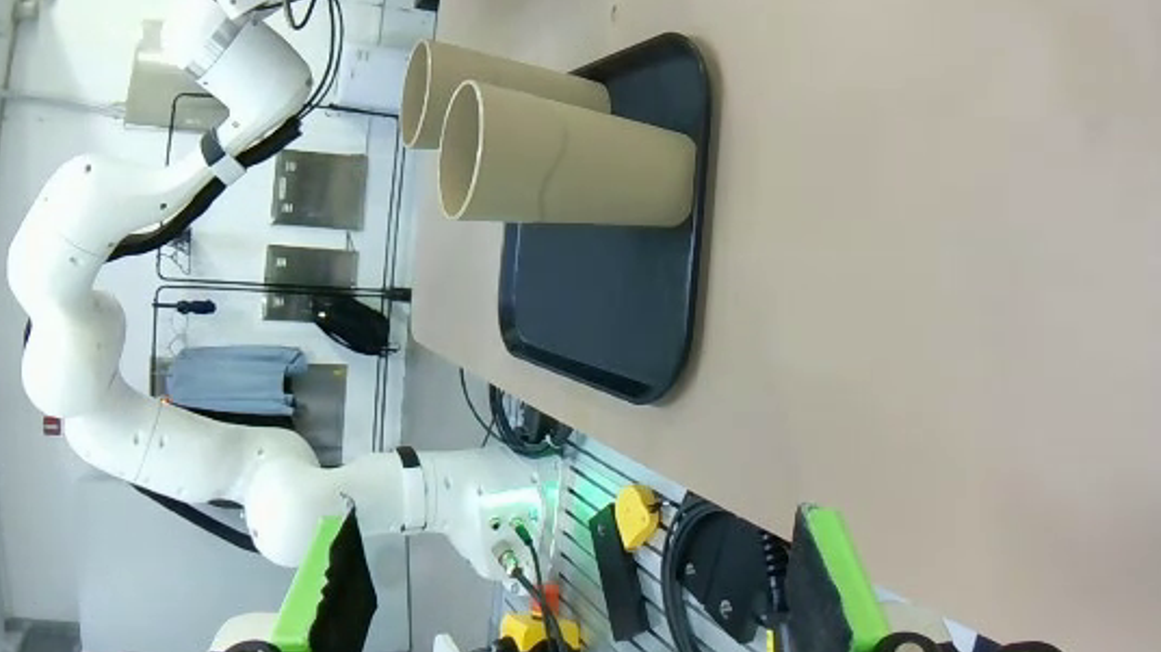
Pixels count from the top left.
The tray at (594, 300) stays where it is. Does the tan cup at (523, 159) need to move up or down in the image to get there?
down
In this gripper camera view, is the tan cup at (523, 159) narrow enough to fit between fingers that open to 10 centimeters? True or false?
true
